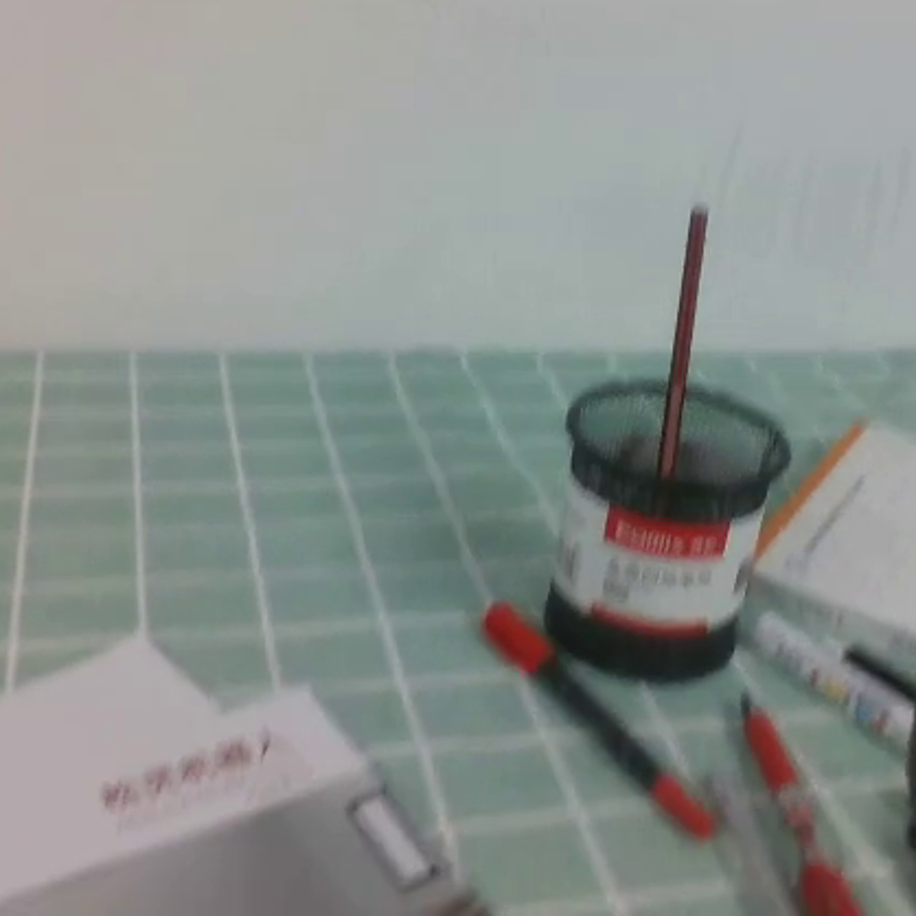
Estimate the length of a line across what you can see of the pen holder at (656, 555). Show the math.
Real span ≈ 7.6 cm
Edges: (565, 515), (754, 547)
Apparent span = √((754 − 565)² + (547 − 515)²) = 192 px
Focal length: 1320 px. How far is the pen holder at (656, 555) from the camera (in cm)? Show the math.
Distance from the camera = focal length × real span ÷ apparent span = 1320 × 7.6 ÷ 192 = 52.2 cm
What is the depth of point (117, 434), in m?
0.688
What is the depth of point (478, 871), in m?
0.446
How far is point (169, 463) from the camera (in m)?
0.666
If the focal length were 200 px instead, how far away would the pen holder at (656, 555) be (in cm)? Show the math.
Distance from the camera = focal length × real span ÷ apparent span = 200 × 7.6 ÷ 192 = 7.9 cm
